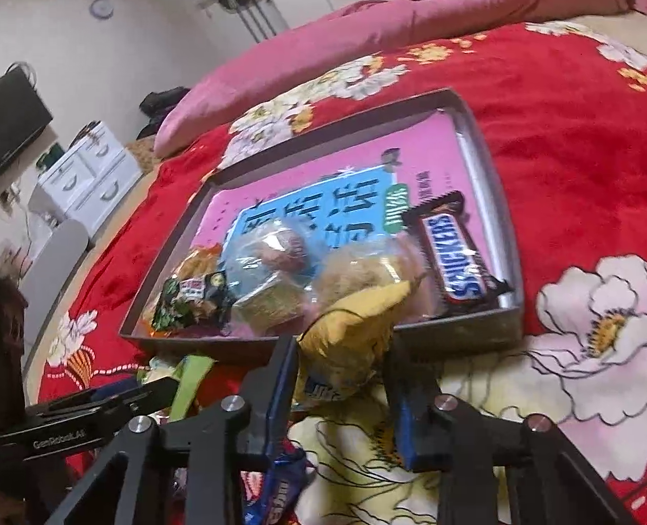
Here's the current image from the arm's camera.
depth to the spot at pixel (535, 77): 8.7 inches
the spot at pixel (215, 300) depth value: 8.7 inches
the spot at pixel (215, 300)–the spot at pixel (327, 3) distance: 105.5 inches
greater camera distance (the spot at pixel (381, 254), the spot at pixel (306, 85)): the spot at pixel (306, 85)
depth to the spot at pixel (172, 357): 8.3 inches
the spot at pixel (286, 521) depth: 4.3 inches
the spot at pixel (327, 3) distance from lens: 74.3 inches
